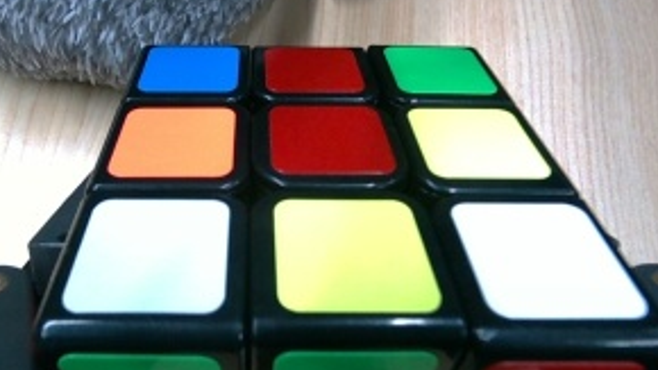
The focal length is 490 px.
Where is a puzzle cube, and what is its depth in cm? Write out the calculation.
Pixel: (350, 237)
Edge pixels: (60, 259), (620, 259)
Size in pixels = 620 − 60 = 560 px
Actual size ≈ 6.3 cm
Depth = focal length × actual size ÷ size in pixels = 490 × 6.3 ÷ 560 = 5.5 cm
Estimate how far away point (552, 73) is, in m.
0.144
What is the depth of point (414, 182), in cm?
6.3
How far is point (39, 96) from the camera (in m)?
0.144
